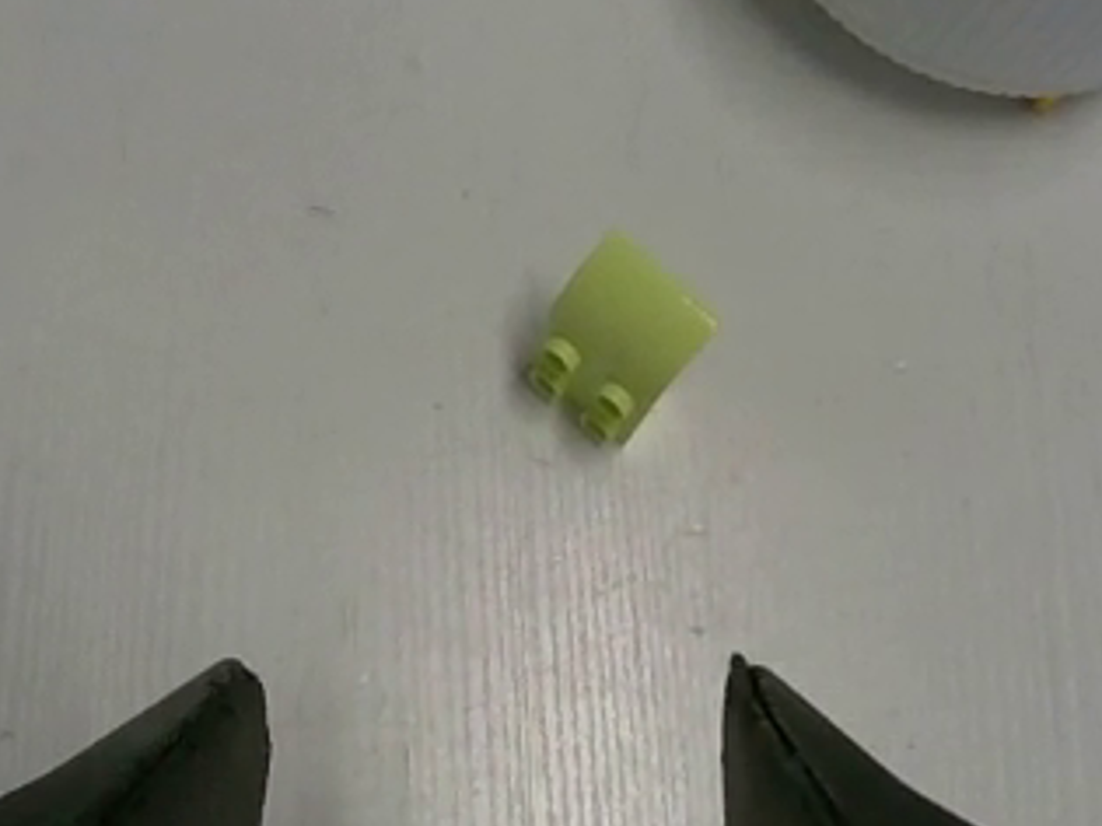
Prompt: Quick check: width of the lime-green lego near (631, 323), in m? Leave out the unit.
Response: 0.031

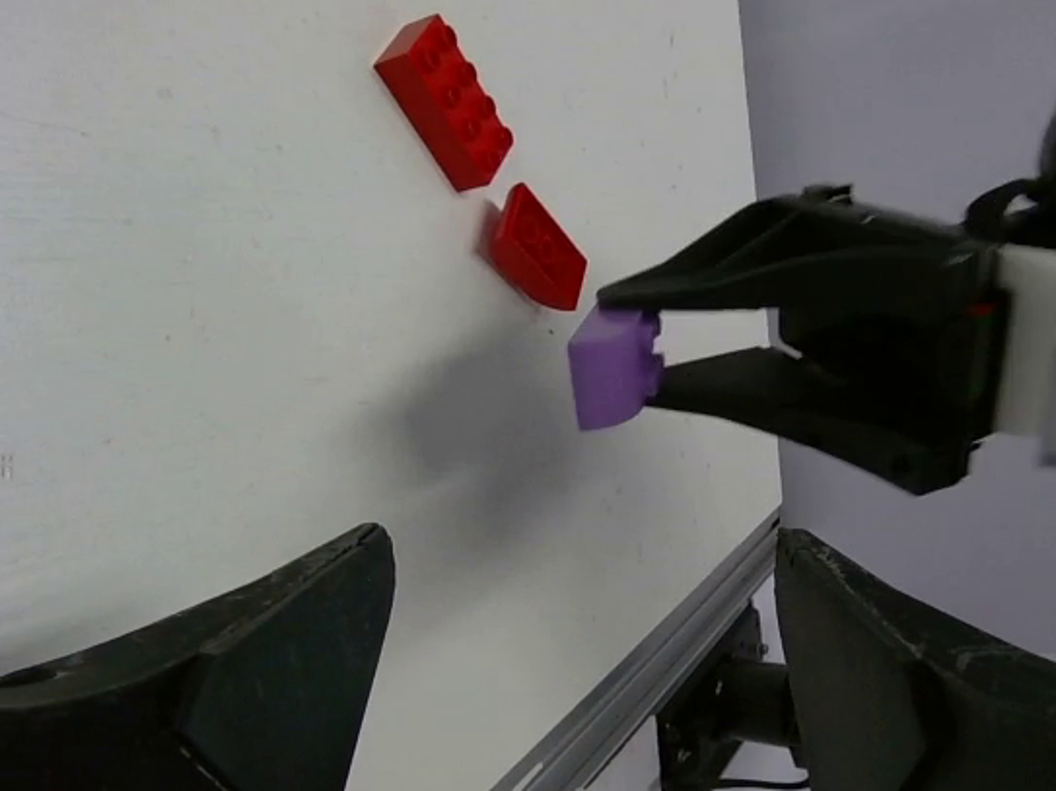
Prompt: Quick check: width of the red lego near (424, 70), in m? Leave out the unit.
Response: 0.034

